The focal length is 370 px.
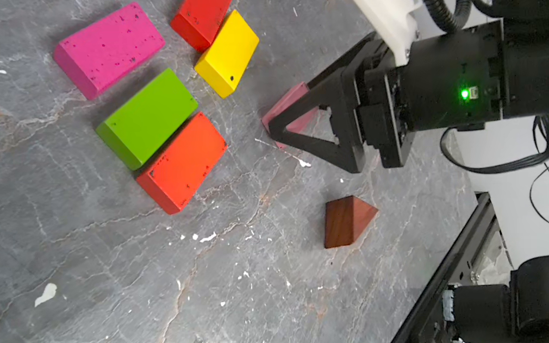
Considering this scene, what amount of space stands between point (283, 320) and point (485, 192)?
21.71 inches

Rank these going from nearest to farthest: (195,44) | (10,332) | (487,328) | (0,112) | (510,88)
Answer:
1. (10,332)
2. (0,112)
3. (510,88)
4. (195,44)
5. (487,328)

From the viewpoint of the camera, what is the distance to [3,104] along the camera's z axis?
17.3cm

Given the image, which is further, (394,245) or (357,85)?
(394,245)

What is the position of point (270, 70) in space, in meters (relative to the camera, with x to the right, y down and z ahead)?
(-0.004, -0.082, 0.328)

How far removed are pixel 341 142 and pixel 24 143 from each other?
18.7 cm

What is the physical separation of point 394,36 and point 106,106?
0.18 m

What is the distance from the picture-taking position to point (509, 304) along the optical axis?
1.294 ft

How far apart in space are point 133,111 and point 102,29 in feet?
0.15

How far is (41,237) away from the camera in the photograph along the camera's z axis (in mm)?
169

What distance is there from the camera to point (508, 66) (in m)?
0.21

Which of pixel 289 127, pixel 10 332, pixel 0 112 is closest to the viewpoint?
pixel 10 332

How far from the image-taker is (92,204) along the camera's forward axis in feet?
0.62

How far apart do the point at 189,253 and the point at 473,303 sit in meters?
0.35

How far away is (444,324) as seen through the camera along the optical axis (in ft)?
1.39

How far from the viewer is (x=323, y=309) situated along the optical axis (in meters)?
0.30

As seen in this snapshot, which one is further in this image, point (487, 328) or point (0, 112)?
point (487, 328)

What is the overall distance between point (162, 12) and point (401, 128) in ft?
0.59

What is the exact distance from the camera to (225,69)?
0.27 metres

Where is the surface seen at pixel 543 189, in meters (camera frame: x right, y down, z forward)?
(0.445, 0.031, 0.630)

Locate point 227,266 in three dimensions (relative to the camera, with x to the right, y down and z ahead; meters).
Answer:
(-0.032, 0.061, 0.242)

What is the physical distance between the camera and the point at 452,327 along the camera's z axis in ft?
1.40
